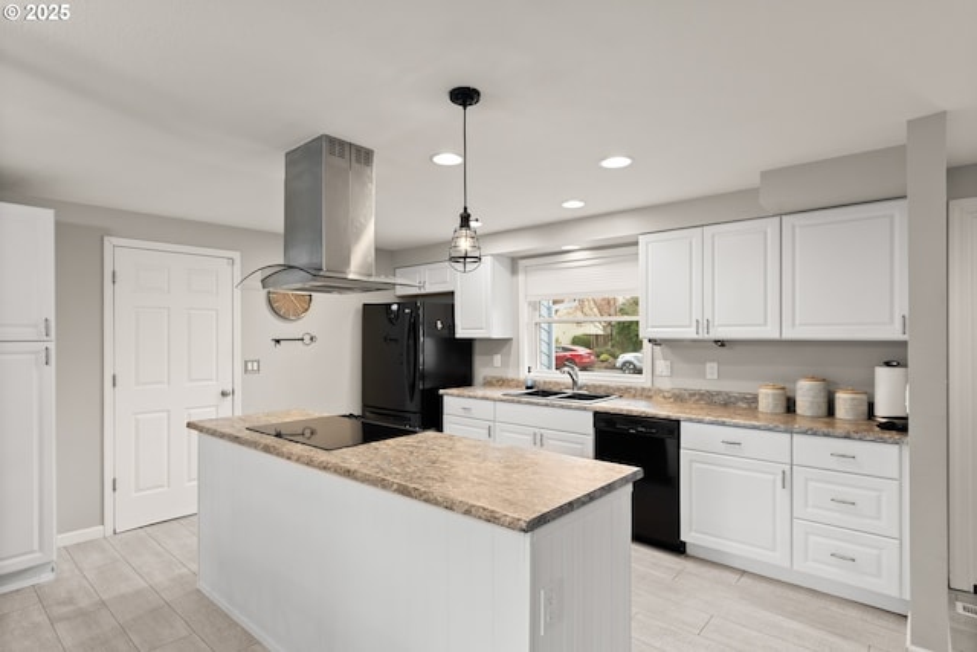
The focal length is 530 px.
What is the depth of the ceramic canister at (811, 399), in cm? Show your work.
Opposite edges: (811, 376), (811, 417)
True size: about 24.3 cm
Size in pixels = 417 - 376 = 41 px
Depth = focal length * true size / size in pixels = 530 * 24.3 / 41 = 314.1 cm
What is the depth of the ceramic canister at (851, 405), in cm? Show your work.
Opposite edges: (833, 404), (868, 404)
True size: about 20.0 cm
Size in pixels = 868 - 833 = 35 px
Depth = focal length * true size / size in pixels = 530 * 20.0 / 35 = 302.9 cm
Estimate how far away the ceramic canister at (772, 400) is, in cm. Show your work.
Opposite edges: (757, 398), (787, 398)
True size: about 19.2 cm
Size in pixels = 787 - 757 = 30 px
Depth = focal length * true size / size in pixels = 530 * 19.2 / 30 = 339.2 cm
